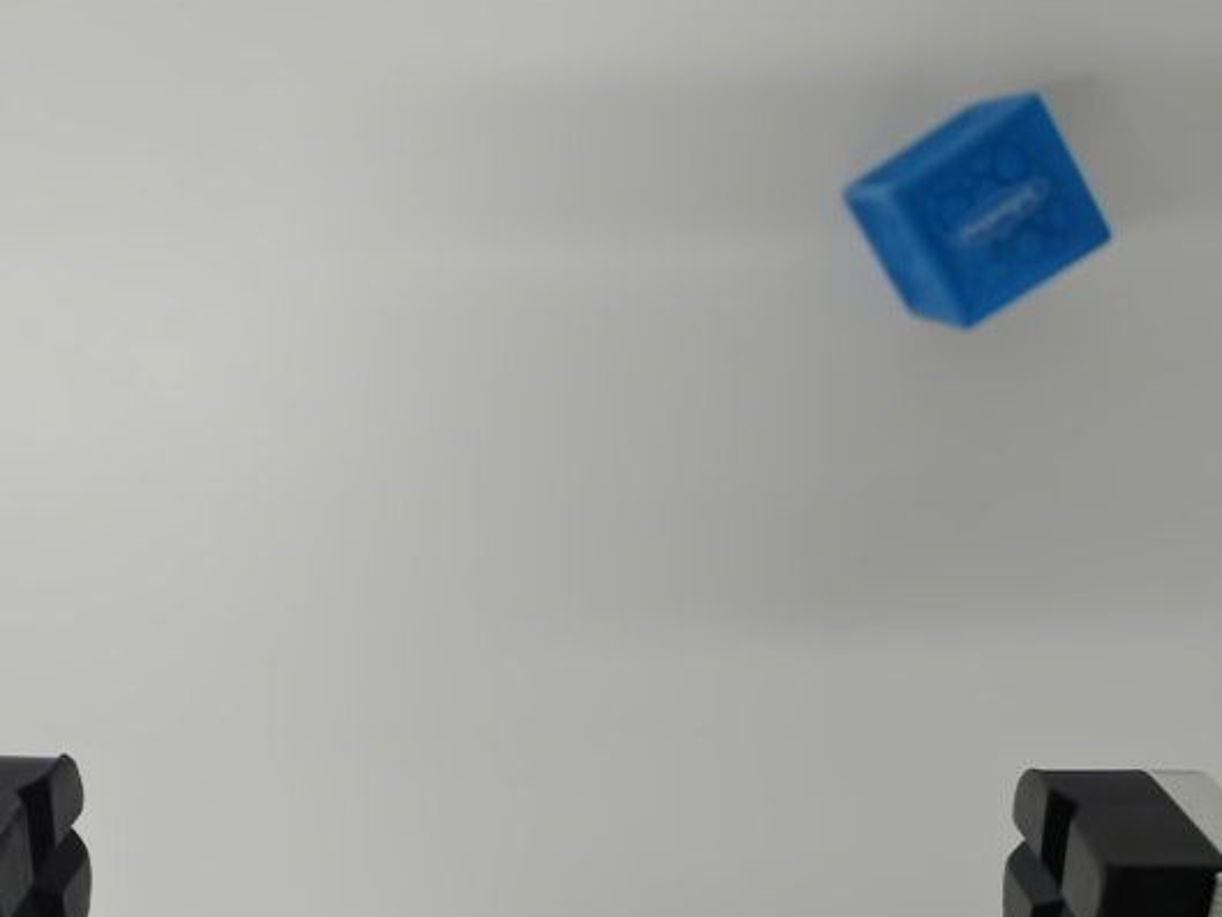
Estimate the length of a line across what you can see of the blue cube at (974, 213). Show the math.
True span ≈ 7.1 cm
Edge pixels: (882, 269), (1072, 155)
Apparent span = sqrt((1072 - 882)^2 + (269 - 155)^2) = 222 px
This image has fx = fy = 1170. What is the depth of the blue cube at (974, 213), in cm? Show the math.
Distance from the camera = focal length * true span / apparent span = 1170 * 7.1 / 222 = 37.4 cm
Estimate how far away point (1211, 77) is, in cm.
41.6
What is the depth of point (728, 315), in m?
0.428
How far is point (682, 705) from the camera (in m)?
0.463
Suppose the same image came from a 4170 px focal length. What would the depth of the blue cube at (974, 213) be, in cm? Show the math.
Distance from the camera = focal length * true span / apparent span = 4170 * 7.1 / 222 = 133.4 cm
